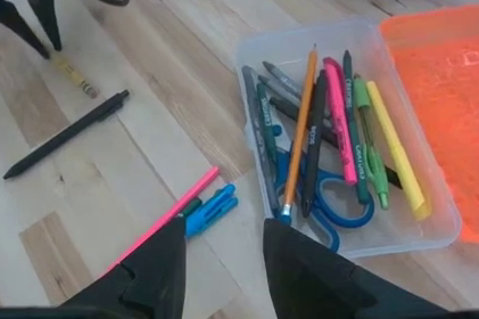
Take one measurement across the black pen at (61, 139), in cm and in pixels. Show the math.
True size ≈ 14.6 cm
Edges: (4, 179), (129, 93)
Size in pixels = sqrt((129 - 4)^2 + (179 - 93)^2) = 152 px
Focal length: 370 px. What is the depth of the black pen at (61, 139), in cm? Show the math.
Depth = focal length * true size / size in pixels = 370 * 14.6 / 152 = 35.5 cm
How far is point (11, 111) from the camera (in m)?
0.39
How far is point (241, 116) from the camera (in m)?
0.36
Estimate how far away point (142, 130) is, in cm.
36.1
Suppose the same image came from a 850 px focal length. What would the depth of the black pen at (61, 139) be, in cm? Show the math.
Depth = focal length * true size / size in pixels = 850 * 14.6 / 152 = 81.6 cm
